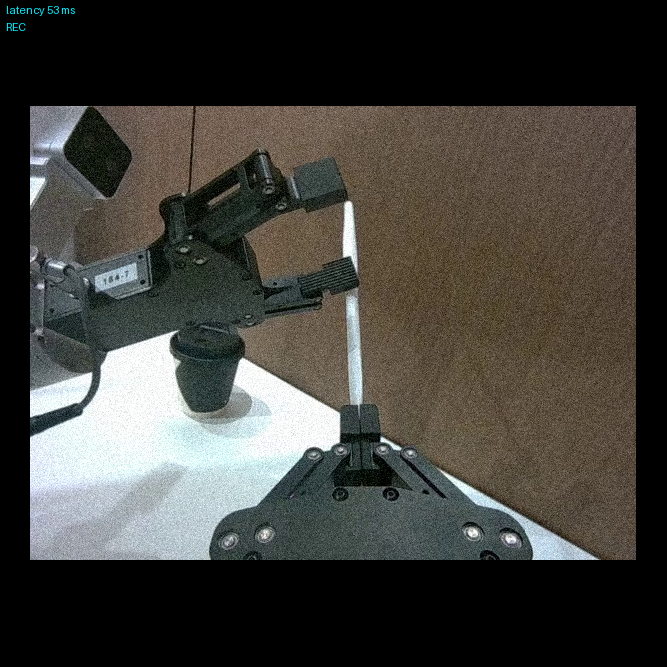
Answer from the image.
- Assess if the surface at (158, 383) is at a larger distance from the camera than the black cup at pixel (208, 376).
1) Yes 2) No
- 1) Yes
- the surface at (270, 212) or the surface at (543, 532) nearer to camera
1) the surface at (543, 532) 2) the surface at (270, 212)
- 2) the surface at (270, 212)
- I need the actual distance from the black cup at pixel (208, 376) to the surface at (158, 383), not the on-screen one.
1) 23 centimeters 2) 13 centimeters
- 2) 13 centimeters
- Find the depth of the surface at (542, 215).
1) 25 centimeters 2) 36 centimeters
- 2) 36 centimeters
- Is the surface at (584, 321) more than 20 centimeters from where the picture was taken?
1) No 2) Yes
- 2) Yes
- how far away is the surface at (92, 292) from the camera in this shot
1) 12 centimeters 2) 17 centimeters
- 2) 17 centimeters
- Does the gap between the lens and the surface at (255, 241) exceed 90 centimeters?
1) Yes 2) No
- 2) No
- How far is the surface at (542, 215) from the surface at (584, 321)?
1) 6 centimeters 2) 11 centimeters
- 2) 11 centimeters
